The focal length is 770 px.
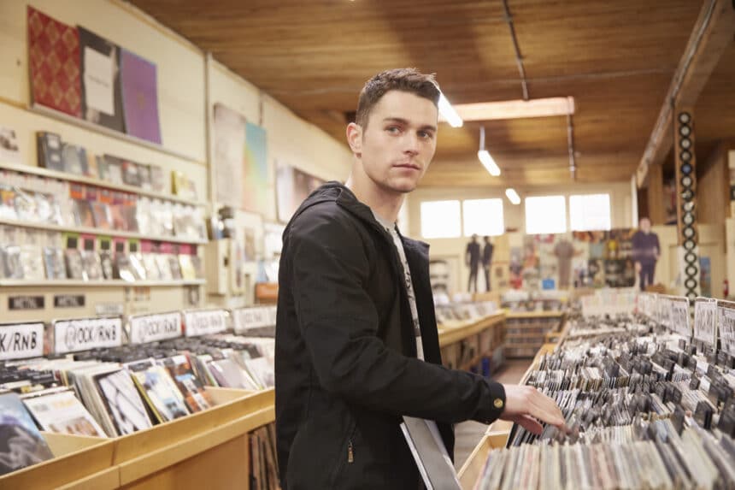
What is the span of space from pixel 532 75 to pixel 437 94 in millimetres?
9422

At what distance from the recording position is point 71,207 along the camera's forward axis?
702cm

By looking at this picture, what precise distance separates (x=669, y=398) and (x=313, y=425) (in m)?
0.92

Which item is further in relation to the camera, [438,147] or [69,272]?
[438,147]

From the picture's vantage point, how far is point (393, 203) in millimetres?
1896

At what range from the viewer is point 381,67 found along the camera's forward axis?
10.4m

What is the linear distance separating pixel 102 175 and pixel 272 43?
2893mm

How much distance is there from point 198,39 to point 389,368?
8558mm

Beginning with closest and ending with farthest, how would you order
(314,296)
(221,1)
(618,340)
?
(314,296)
(618,340)
(221,1)

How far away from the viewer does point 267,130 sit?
39.3 ft

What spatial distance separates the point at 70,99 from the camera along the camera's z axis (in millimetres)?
7191

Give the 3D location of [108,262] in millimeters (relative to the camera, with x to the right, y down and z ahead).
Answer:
(-2543, 176, 7578)

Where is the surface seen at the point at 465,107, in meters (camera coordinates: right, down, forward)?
(1.59, -2.24, 12.55)

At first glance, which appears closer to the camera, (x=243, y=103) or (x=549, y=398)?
(x=549, y=398)

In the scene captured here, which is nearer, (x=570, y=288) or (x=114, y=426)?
(x=114, y=426)

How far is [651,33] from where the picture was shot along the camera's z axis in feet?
30.1

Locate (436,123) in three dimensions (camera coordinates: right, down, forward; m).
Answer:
(0.17, -0.30, 1.90)

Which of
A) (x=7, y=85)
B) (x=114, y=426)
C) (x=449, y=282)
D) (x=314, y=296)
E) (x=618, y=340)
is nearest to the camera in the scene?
(x=314, y=296)

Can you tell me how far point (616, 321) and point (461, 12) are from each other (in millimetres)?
3861

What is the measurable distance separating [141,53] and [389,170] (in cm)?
736

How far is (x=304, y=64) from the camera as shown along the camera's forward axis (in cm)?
1024

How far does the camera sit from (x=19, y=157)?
21.3ft

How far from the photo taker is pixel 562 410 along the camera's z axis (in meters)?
1.93
